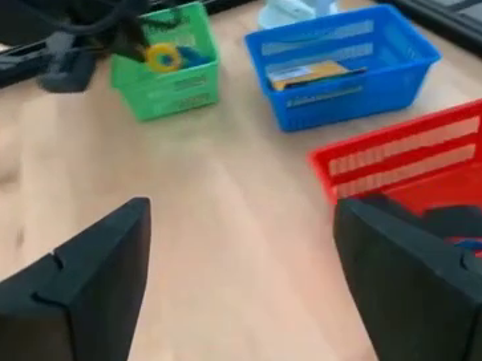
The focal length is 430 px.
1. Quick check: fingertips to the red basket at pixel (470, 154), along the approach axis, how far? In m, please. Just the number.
0.216
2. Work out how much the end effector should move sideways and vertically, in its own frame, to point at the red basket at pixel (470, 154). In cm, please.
19.4 to the right / 7.1 down
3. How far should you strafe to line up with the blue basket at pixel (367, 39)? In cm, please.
15.9 to the right
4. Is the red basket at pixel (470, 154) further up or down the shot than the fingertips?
up
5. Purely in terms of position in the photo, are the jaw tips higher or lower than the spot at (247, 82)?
lower
